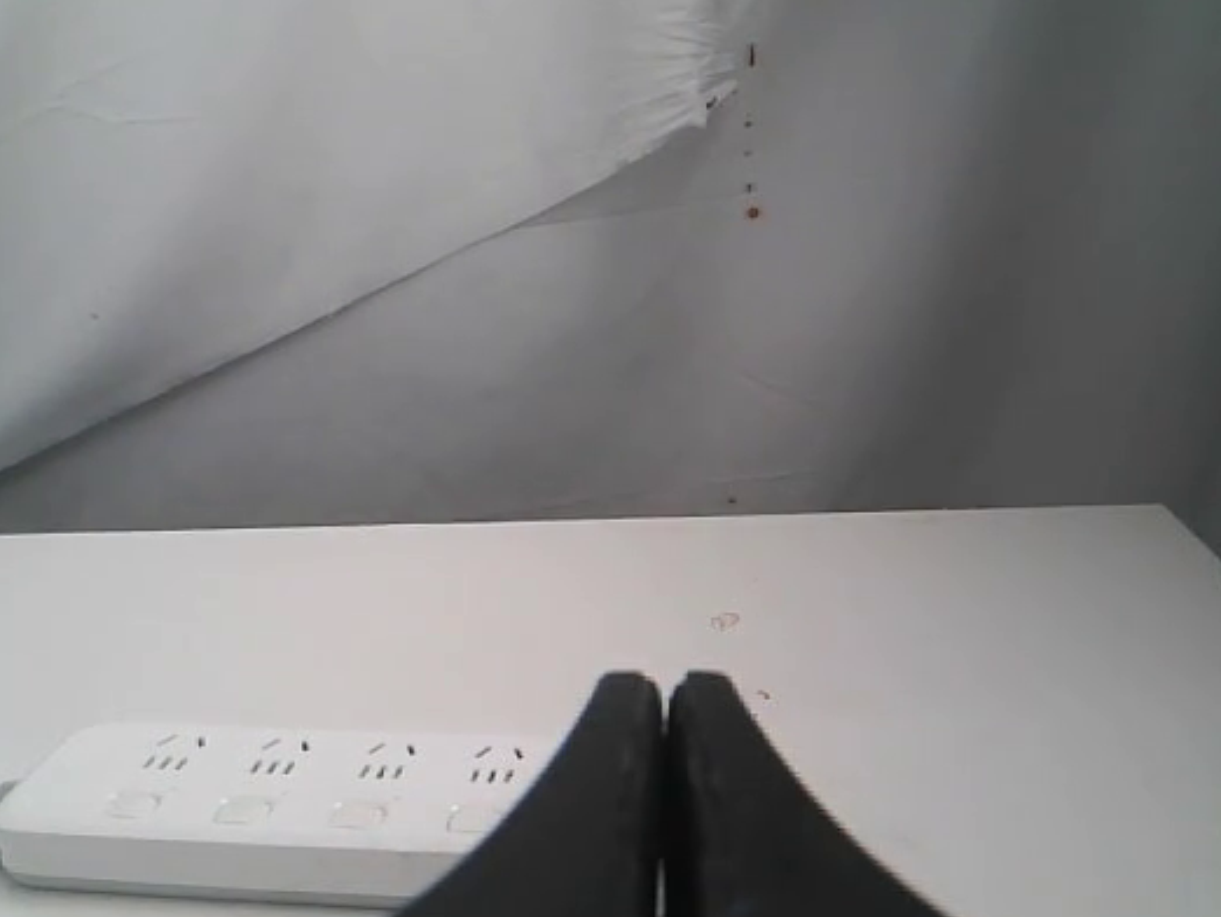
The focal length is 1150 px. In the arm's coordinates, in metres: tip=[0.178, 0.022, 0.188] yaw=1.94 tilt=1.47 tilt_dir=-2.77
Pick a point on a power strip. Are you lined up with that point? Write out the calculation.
Power strip: at (256, 808)
Where the gripper would land, going straight down: below the image
Gap right in the image ≈ -0.143 m
Gap up in the image ≈ 0.229 m
Image right, in the arm's axes = (cos(yaw), sin(yaw)) = (cos(1.94), sin(1.94)) = (-0.361, 0.933)
Image up, in the arm's axes = (-sin(yaw), cos(yaw)) = (-0.933, -0.361)
Move = gap right · image right + gap up · image up = -0.143 · (-0.361, 0.933) + 0.229 · (-0.933, -0.361) = (-0.162, -0.216) m
Target = tip + move = (0.178, 0.022) + (-0.162, -0.216) = (0.016, -0.194) m
Length of the move = √((-0.162)² + (-0.216)²) = 0.270 m
Lined up (within 0.02 m)? 0.270 ≥ 0.02, so no
